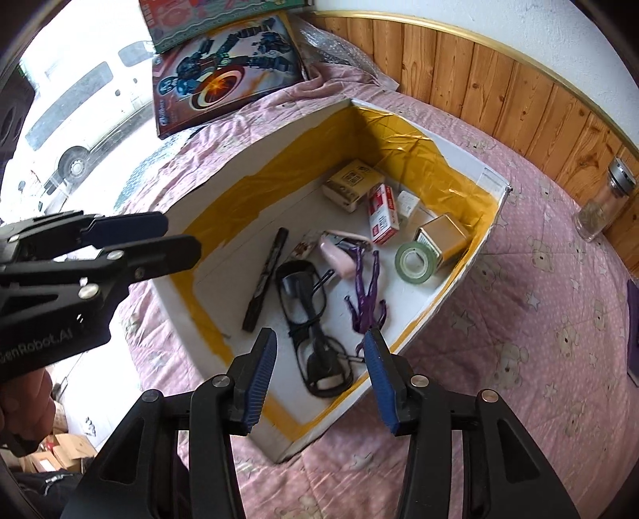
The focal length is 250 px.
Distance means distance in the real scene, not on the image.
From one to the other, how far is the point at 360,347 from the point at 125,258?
8.70 inches

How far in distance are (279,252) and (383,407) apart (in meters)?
0.239

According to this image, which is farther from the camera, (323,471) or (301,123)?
(301,123)

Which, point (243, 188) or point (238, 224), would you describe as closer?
point (243, 188)

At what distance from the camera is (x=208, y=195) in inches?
8.77

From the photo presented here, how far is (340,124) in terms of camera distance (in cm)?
28.2

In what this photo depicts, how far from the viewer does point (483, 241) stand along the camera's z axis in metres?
0.151

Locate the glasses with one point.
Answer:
[312, 319]

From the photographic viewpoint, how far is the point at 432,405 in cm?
6.3

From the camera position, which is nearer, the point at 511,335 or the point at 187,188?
the point at 511,335

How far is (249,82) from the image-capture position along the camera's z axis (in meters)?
0.478

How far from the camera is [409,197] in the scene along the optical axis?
0.985 feet

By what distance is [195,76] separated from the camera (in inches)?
17.70

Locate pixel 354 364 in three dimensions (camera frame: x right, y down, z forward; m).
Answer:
(0.034, 0.093, 0.230)

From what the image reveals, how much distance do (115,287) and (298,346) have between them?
7.80 inches

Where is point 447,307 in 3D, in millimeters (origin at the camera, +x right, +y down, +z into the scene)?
(146, 42, 252)

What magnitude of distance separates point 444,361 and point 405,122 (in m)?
0.269

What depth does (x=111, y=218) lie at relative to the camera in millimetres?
101
